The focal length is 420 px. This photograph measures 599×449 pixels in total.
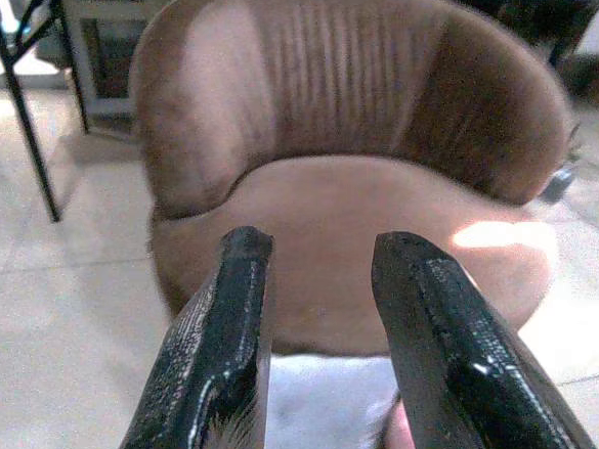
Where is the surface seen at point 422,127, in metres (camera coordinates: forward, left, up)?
(0.942, -0.285, 0.225)

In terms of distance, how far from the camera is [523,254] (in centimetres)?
74.2

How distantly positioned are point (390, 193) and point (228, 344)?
0.786 metres

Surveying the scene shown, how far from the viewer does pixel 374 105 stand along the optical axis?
92.3 centimetres

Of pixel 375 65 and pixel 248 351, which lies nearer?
pixel 248 351

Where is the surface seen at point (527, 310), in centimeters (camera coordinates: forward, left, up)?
(69.6, -38.8, -14.6)

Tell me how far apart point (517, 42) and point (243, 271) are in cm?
102.0

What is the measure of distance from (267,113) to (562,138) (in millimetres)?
608

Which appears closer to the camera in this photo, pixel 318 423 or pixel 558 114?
pixel 318 423

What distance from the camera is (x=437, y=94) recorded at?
2.974 ft

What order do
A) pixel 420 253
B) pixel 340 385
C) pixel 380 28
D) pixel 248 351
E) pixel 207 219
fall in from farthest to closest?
pixel 380 28 → pixel 207 219 → pixel 340 385 → pixel 420 253 → pixel 248 351

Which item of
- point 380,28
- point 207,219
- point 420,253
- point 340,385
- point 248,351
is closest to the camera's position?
point 248,351

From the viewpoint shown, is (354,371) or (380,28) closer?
(354,371)

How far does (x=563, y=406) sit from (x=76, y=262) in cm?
126.0

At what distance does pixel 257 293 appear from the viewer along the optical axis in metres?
0.071

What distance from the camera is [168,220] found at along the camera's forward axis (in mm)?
743

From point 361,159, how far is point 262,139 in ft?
0.788

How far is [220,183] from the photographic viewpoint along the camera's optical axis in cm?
75.1

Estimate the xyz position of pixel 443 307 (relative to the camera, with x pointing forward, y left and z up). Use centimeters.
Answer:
(6.7, -2.3, -1.4)

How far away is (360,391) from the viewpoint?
55.6cm

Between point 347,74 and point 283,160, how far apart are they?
0.779 feet

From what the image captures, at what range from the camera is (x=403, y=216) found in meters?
0.755

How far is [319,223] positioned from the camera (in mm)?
715
